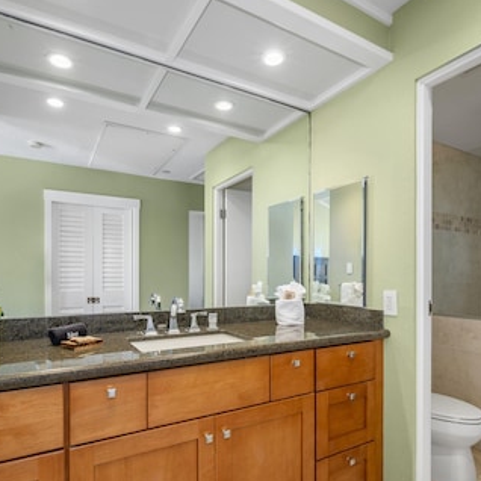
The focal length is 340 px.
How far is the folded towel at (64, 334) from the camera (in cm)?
139.5
